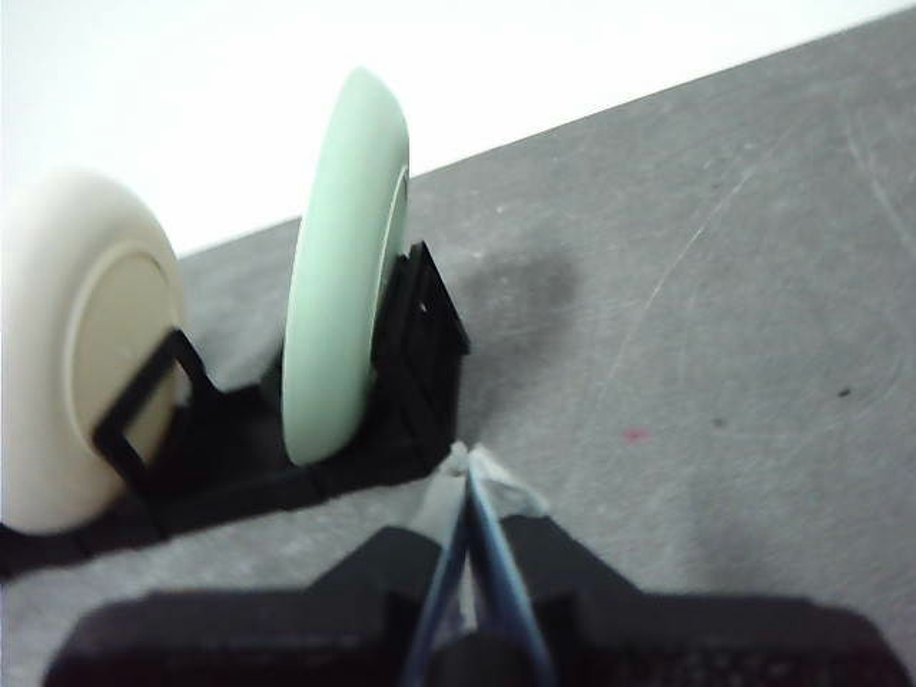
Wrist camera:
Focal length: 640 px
What's the left/right, up/down, in/out move that gets the jaws onto the green plate located at (345, 274)?
A: 4.8 cm to the right, then 0.7 cm up, then 13.6 cm forward
B: 4.8 cm to the left, then 0.7 cm up, then 13.6 cm forward
Answer: B
how much to nudge the hand left or right for the cream plate located at (79, 359)
A: 19.2 cm to the left
B: 19.2 cm to the right
Answer: A
How far is the cream plate located at (79, 359) beyond where the jaws currently end, along the gripper axis?
A: 9.8 cm
B: 19.0 cm
C: 36.7 cm
Answer: B
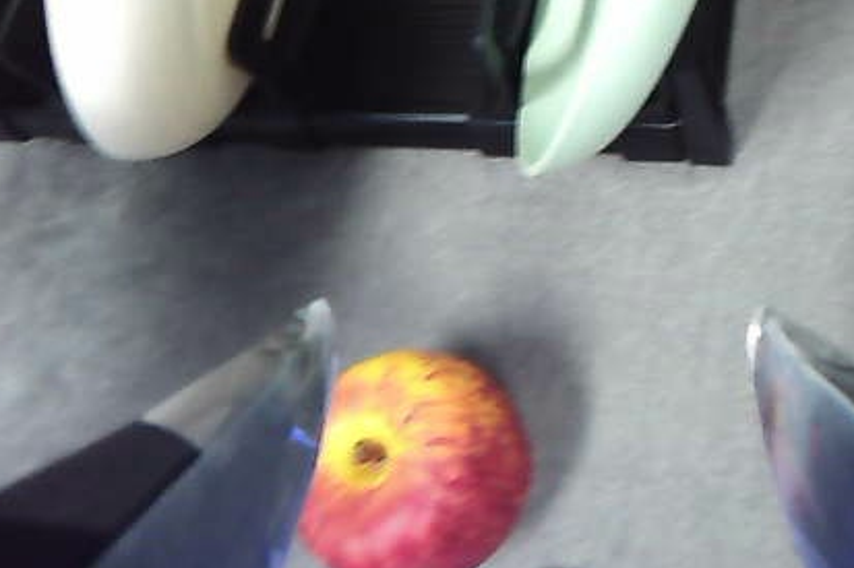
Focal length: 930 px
What's the left/right, up/down, in/out move that gets the jaws onto the apple located at (418, 463)?
A: 3.8 cm to the left, then 11.0 cm up, then 11.7 cm forward
B: 3.8 cm to the left, then 11.0 cm down, then 11.7 cm forward
C: 3.8 cm to the right, then 11.0 cm down, then 11.7 cm forward
D: 3.8 cm to the right, then 11.0 cm up, then 11.7 cm forward
Answer: B
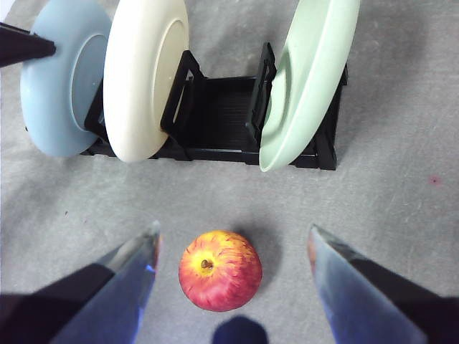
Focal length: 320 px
What's the left/right, up/down, in/out move that gets the jaws onto the green plate located at (308, 79)?
A: 4.4 cm to the left, then 5.3 cm up, then 10.1 cm forward
B: 4.4 cm to the left, then 5.3 cm down, then 10.1 cm forward
C: 4.4 cm to the right, then 5.3 cm down, then 10.1 cm forward
D: 4.4 cm to the right, then 5.3 cm up, then 10.1 cm forward
Answer: D
